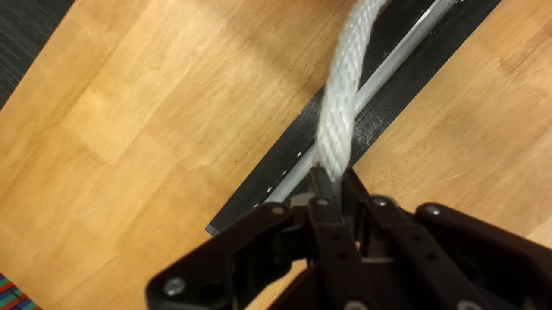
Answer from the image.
Depth-wise, which is further back, the spot at (x=33, y=191) or the pale strip at (x=390, y=65)?
Answer: The spot at (x=33, y=191).
Given the spot at (x=216, y=229) and the spot at (x=136, y=209), return the one farther from the camera.
Answer: The spot at (x=136, y=209).
depth of the spot at (x=476, y=114)
Roughly is fine.
Answer: About 0.32 m.
Find the distance between the spot at (x=135, y=160) and the camera. Roughly is fine.
Answer: About 0.37 m.
Of the spot at (x=416, y=122) and the spot at (x=483, y=19), which has the smaller depth?
Answer: The spot at (x=483, y=19).
What's the as-the-crow-flies distance from the pale strip at (x=390, y=65) to the spot at (x=476, y=114)? Roughly is fine.
Answer: About 0.12 m.
What's the 3D distance the spot at (x=135, y=160) to the spot at (x=483, y=19)? Roughly is fine.
Answer: About 0.37 m.
